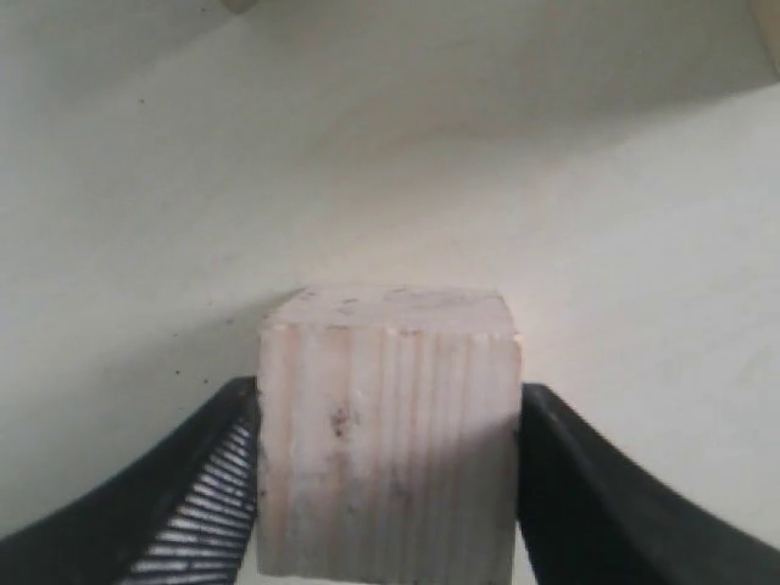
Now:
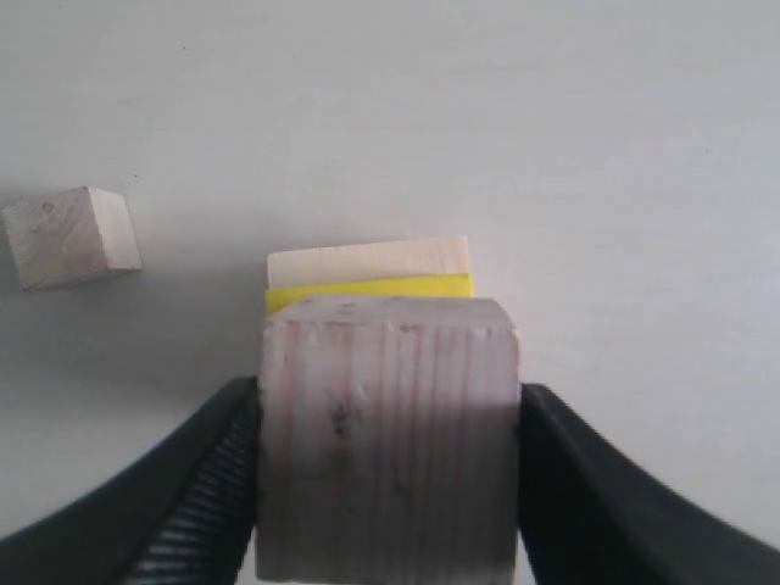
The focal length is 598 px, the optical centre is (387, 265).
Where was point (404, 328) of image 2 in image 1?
moved
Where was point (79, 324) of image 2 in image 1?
[285, 64]
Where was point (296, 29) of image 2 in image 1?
out of view
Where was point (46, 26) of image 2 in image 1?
out of view
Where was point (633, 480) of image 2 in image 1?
on the gripper
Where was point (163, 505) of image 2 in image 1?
on the gripper
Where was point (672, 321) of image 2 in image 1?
out of view
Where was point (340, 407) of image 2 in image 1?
moved
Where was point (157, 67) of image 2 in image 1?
out of view
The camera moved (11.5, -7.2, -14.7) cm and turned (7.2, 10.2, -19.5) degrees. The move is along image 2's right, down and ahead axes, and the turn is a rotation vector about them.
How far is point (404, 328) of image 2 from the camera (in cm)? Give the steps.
Match in image 1: it moved, so can't triangulate
Estimated depth ≈ 10.5 cm
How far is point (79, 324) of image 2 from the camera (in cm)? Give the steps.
Match in image 1: (285, 64)
Lens distortion: small
Without the rotation = (285, 64) rotated by (-7.2, -10.2, 19.5) degrees = (241, 98)
Parallax in y = 98 − 324 = -226 px
Pixels from centre = 98 − 265 = -167 px
Depth = (focal length × move down − pixels from centre × move ahead) / parallax = (598 × (-7.2) − (-167) × (-14.7)) / (-226) = (-4305.6 − 2454.9) / (-226) = -6760.5 / (-226) = 29.9 cm
